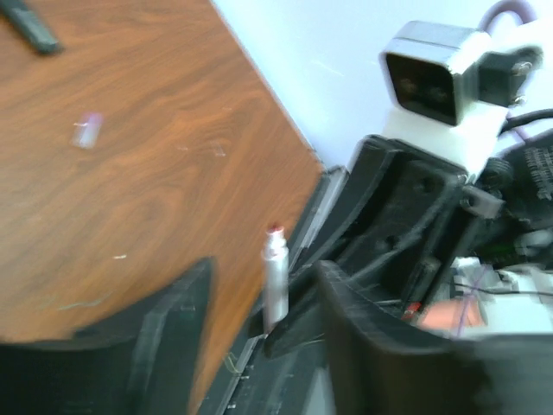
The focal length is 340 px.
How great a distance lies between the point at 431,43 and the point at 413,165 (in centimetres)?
5.5

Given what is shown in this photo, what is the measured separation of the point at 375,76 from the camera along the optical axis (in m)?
0.618

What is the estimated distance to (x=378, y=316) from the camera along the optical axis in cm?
8.7

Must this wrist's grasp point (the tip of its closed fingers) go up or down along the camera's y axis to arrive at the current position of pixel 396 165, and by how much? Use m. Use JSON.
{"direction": "up", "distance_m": 0.048}

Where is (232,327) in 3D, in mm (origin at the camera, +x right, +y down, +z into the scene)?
(-60, 140, 403)

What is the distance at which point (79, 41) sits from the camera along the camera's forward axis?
0.363m

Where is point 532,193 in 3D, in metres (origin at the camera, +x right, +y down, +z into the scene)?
(0.150, -0.010, 0.199)

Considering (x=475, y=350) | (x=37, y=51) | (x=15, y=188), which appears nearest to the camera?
(x=475, y=350)

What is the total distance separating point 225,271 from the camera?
0.421 metres

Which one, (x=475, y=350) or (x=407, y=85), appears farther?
(x=407, y=85)

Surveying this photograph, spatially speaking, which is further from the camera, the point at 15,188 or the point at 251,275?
the point at 251,275

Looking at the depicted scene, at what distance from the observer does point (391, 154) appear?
0.578 feet

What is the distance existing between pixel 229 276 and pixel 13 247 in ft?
0.733

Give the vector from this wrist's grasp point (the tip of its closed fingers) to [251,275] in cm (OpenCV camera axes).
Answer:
(-3.3, 6.3, 30.4)

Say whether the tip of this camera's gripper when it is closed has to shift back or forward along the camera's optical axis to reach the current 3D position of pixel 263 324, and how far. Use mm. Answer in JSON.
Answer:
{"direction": "forward", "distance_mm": 23}

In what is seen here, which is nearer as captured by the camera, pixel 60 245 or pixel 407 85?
pixel 407 85

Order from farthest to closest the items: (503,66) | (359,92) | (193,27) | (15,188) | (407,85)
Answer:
(359,92), (193,27), (15,188), (407,85), (503,66)

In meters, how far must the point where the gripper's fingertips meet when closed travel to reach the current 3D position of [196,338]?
0.046

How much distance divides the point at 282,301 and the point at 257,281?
304mm

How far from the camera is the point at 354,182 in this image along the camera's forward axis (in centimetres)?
18.5

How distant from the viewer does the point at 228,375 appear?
0.379 meters

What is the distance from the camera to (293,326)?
0.163 metres

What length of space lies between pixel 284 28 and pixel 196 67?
9.03 inches

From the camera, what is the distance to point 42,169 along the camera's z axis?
29.7cm

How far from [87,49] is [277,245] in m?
0.365

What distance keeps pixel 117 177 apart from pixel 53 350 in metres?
0.343

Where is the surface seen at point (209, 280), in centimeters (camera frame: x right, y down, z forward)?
(-2.8, 2.7, 13.0)
